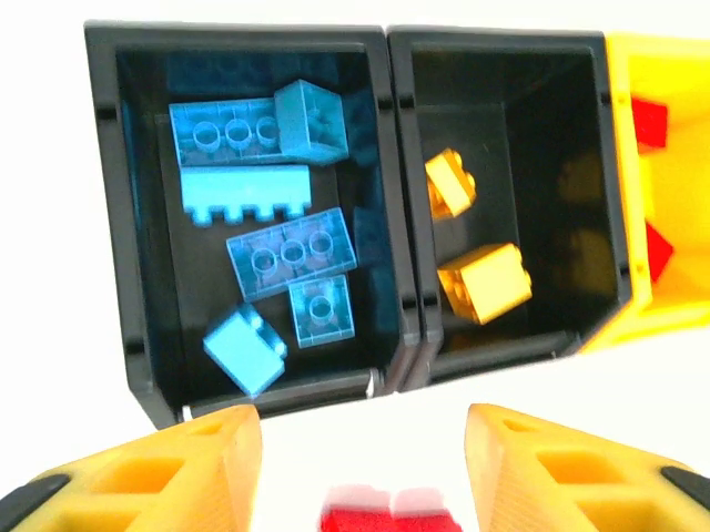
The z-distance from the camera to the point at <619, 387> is 32.0 cm.
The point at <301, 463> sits 25.9 cm from the camera.
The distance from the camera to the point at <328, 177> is 26.2 cm.
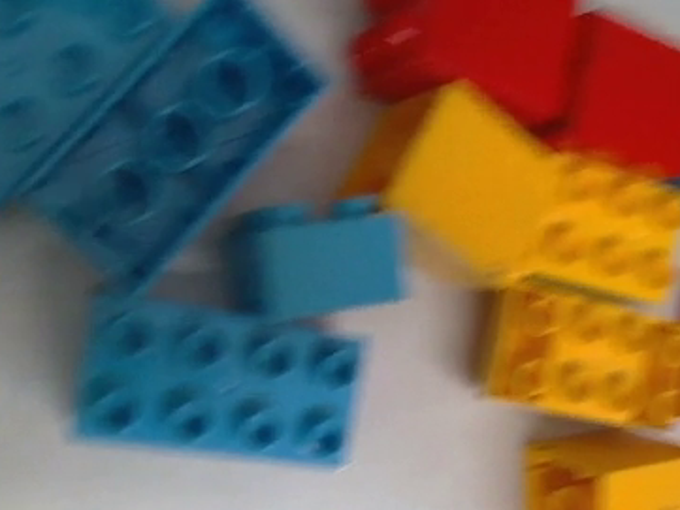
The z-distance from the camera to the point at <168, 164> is 15.4 cm.
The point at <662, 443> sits 21.3 cm from the camera.
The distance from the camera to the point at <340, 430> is 16.9 cm.
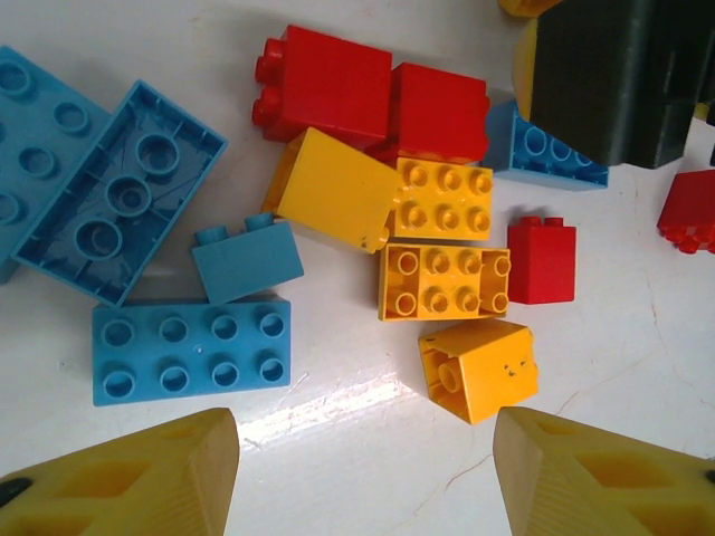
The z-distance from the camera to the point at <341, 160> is 15.1 cm.
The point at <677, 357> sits 28.6 cm from the camera.
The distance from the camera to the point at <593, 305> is 25.1 cm.
